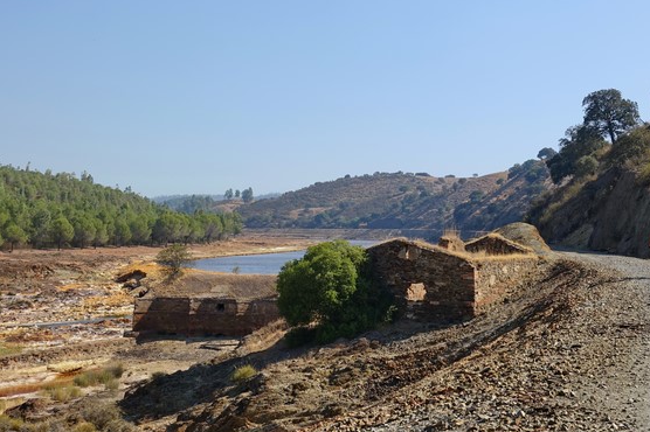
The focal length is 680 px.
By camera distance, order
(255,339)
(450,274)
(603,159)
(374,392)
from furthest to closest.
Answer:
(603,159)
(255,339)
(450,274)
(374,392)

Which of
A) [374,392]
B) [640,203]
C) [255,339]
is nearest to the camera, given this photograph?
[374,392]

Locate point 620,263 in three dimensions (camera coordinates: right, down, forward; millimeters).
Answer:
(9952, 1591, 22245)

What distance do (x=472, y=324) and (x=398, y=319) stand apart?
10.1ft

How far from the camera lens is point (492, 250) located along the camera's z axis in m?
23.8

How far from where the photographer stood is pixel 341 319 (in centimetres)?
2085

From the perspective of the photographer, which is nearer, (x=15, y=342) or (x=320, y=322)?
(x=320, y=322)

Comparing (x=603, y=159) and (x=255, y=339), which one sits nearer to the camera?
(x=255, y=339)

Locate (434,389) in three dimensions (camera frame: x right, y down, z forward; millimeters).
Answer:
(1848, 2940, 11277)

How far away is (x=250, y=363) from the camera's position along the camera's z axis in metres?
21.2

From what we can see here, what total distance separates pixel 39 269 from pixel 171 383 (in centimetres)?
6294

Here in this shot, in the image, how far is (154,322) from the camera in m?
37.6

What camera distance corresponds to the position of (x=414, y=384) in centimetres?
1286

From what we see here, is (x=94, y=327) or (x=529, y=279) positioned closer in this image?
(x=529, y=279)

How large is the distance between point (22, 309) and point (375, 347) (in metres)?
46.9

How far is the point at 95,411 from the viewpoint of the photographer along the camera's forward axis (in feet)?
62.6

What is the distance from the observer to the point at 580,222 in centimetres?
4594

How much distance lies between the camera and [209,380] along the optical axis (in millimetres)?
21360

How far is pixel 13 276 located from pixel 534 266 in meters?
65.5

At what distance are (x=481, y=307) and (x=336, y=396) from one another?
253 inches

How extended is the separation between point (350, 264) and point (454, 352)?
687cm

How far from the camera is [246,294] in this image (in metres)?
39.2

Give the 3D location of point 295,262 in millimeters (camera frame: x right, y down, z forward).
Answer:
(-993, 1569, 22999)
